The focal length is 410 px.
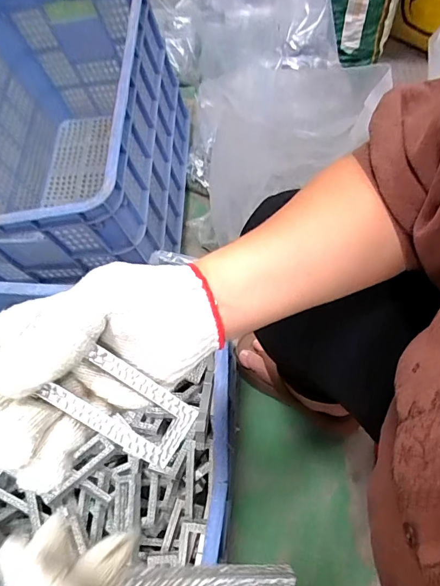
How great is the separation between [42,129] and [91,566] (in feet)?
3.283

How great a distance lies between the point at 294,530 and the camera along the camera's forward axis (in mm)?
645

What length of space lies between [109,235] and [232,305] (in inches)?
16.97

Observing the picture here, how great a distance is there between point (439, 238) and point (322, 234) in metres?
0.074

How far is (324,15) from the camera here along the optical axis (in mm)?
877

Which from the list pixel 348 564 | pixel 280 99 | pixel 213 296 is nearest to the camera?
pixel 213 296

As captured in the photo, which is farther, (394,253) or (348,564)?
(348,564)

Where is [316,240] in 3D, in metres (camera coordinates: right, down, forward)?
(0.068, -0.033, 0.279)

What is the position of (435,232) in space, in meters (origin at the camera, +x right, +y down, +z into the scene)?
(0.135, -0.036, 0.247)

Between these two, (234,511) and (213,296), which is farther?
(234,511)

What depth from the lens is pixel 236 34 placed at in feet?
3.049

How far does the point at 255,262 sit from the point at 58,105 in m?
0.947

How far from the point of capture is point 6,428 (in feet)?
0.754

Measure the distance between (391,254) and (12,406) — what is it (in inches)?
10.38

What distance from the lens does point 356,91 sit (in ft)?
2.687

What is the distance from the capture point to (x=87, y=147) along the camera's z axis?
3.470ft

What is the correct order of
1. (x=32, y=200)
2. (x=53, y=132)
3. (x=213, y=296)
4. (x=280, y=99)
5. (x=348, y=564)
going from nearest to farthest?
(x=213, y=296) < (x=348, y=564) < (x=280, y=99) < (x=32, y=200) < (x=53, y=132)

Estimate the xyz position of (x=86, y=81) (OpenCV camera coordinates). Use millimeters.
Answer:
(-277, -448, 1007)

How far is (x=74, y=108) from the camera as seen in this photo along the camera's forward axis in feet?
3.475

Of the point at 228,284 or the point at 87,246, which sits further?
the point at 87,246

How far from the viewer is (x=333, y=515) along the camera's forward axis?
650 mm

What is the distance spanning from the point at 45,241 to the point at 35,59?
0.505 metres

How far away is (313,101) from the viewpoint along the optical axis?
864 mm
